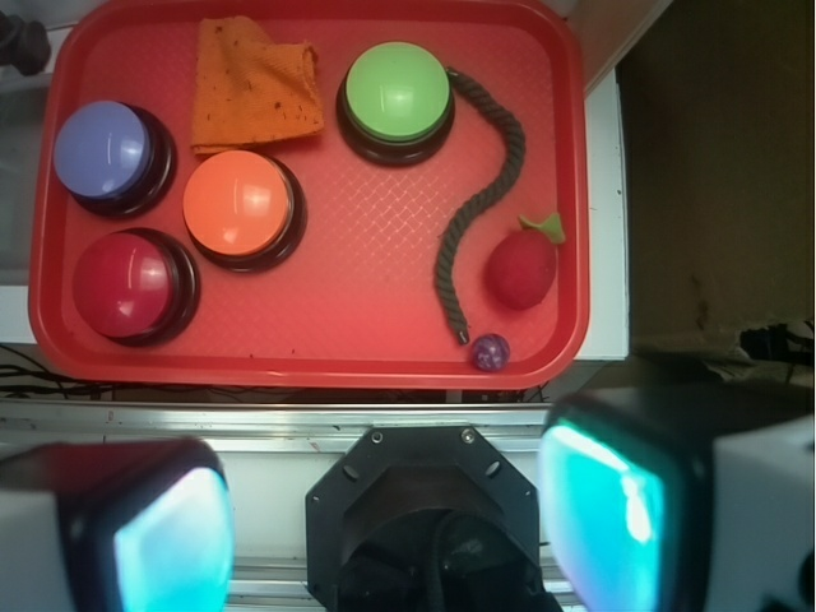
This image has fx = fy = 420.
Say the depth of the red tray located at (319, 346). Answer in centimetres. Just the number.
29.4
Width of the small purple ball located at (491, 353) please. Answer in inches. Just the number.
1.0
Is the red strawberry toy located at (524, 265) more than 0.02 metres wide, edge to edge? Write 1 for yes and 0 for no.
1
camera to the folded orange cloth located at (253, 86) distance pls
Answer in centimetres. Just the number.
27.2
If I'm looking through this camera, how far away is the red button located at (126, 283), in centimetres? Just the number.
26.2
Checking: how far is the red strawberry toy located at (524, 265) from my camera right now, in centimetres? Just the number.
26.9
